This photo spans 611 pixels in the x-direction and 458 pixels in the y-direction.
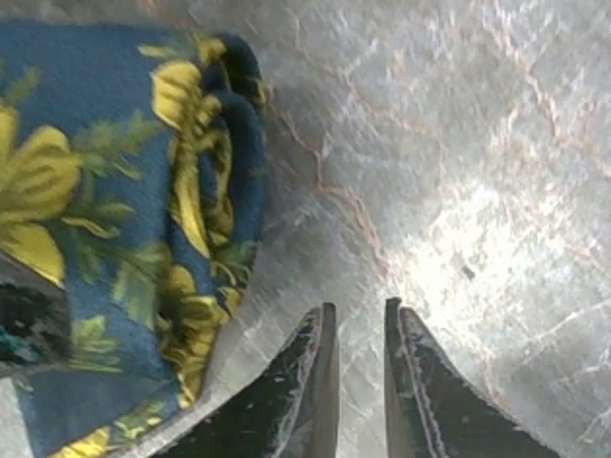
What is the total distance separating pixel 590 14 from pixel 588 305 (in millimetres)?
71

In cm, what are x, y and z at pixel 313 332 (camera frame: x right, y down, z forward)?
(0.2, 1.6, 12.9)

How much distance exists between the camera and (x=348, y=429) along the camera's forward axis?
209 millimetres

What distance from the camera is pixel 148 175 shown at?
166mm

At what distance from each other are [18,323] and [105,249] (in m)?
0.030

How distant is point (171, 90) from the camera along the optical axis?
0.169 m

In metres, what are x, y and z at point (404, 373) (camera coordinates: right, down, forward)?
(0.013, 0.019, 0.108)

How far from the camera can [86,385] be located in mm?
216

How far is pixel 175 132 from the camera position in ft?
0.549

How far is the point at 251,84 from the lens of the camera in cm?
21.4

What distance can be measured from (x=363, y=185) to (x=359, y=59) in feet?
0.113

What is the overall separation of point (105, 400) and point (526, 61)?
13.6cm

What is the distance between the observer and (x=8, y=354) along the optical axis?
0.463ft

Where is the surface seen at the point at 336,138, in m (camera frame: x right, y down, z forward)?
(0.009, -0.024, 0.223)

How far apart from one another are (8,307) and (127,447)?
3.97 inches

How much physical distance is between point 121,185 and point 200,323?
37 millimetres

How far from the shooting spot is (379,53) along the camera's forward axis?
0.726 ft

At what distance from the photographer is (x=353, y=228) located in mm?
216
